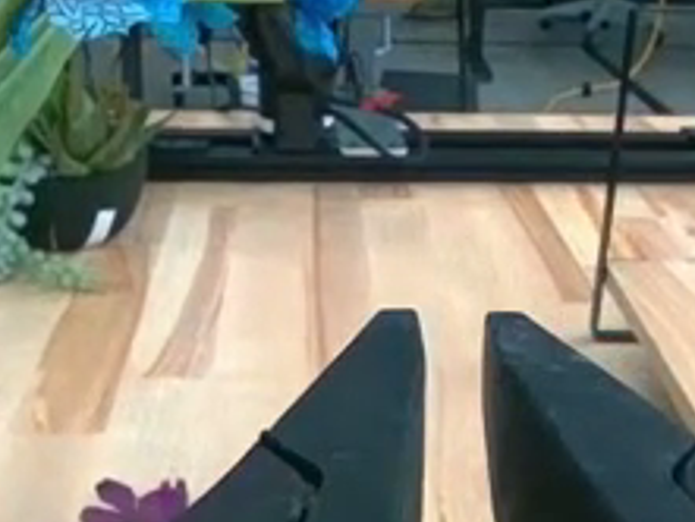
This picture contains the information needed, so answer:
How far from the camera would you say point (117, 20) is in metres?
0.167

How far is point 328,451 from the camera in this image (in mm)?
74

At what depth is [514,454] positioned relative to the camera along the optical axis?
89 mm

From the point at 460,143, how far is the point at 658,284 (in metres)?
0.322

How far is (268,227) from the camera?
0.689 meters

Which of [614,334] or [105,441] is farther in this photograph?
[614,334]

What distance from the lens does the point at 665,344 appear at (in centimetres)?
46.4

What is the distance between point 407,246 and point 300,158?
14.3 centimetres

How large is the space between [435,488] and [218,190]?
1.208 feet

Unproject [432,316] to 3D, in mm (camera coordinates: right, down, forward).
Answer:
(48, 30, 581)

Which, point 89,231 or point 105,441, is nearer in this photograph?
point 105,441

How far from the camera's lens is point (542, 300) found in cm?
59.9

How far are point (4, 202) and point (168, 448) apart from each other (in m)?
0.223

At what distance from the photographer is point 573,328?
1.861 feet

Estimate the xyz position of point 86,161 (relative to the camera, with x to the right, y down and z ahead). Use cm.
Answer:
(-15.5, -6.0, 60.9)

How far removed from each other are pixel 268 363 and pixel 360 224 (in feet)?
0.628

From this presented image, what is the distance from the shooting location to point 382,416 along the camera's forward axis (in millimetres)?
80

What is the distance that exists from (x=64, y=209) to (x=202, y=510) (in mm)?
573

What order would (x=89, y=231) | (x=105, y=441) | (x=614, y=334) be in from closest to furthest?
(x=105, y=441) < (x=614, y=334) < (x=89, y=231)

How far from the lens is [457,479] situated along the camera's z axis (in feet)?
1.459

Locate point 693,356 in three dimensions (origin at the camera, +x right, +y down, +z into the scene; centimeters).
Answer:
(15.4, 4.2, 45.2)

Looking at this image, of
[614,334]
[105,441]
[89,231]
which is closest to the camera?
[105,441]
